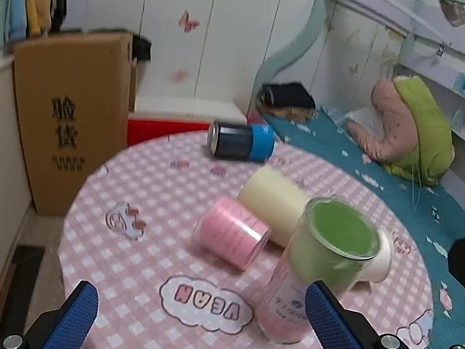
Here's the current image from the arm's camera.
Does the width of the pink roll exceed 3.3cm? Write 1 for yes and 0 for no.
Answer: 1
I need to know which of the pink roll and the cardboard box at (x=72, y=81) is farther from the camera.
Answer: the cardboard box
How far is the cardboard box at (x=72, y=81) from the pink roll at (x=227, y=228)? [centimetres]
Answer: 90.4cm
